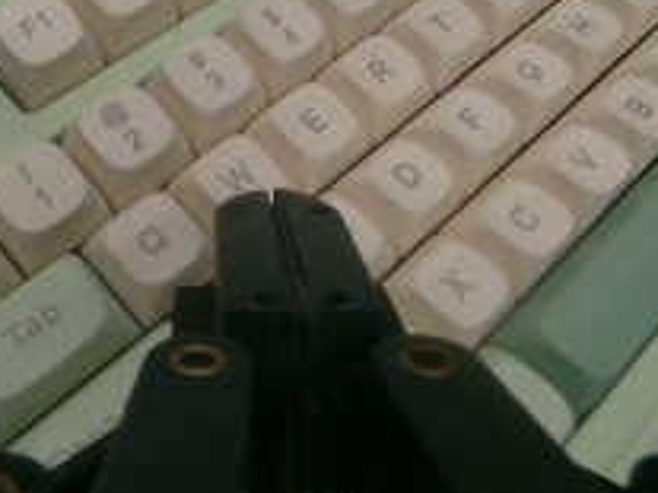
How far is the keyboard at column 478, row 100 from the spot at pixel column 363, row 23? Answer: 2.7 centimeters
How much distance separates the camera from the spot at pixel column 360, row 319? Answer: 7.6 centimeters
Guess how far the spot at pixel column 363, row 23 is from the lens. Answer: 14.0 centimeters
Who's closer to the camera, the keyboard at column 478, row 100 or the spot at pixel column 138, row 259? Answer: The spot at pixel column 138, row 259
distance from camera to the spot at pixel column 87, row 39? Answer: 12.0 centimeters
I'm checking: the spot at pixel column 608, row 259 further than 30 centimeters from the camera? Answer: No
